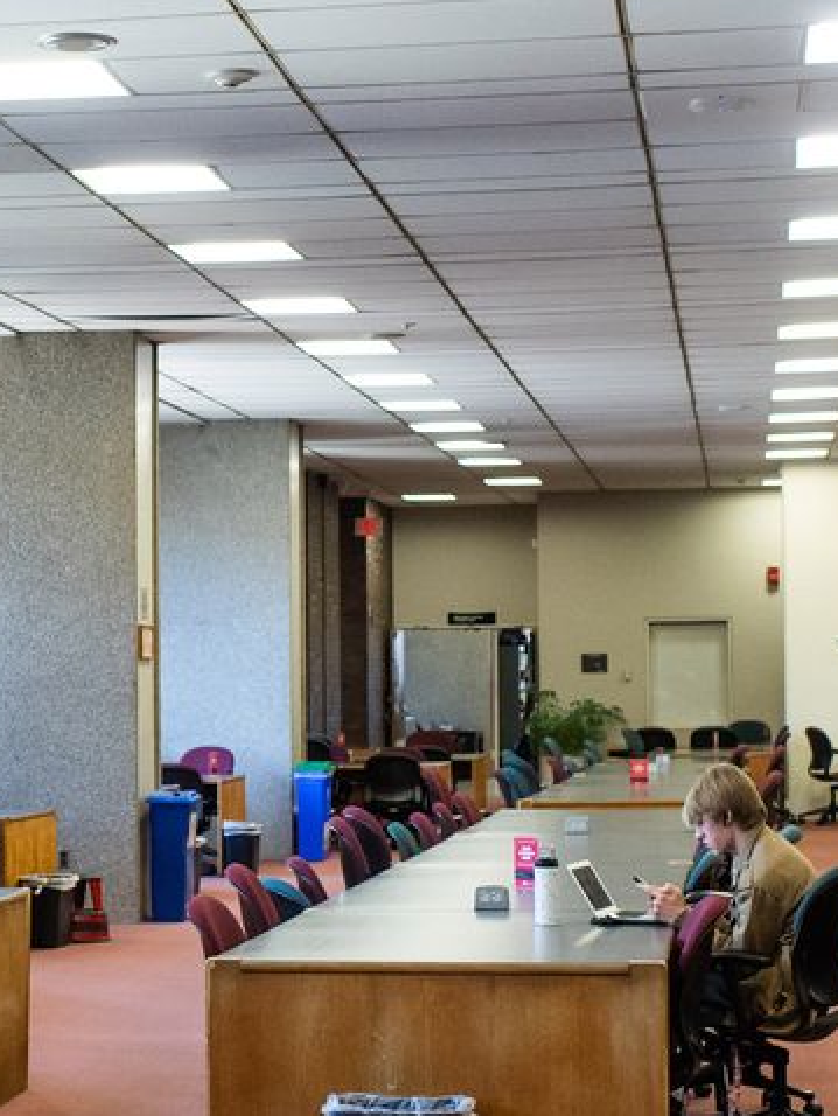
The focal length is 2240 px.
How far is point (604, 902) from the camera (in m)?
6.555
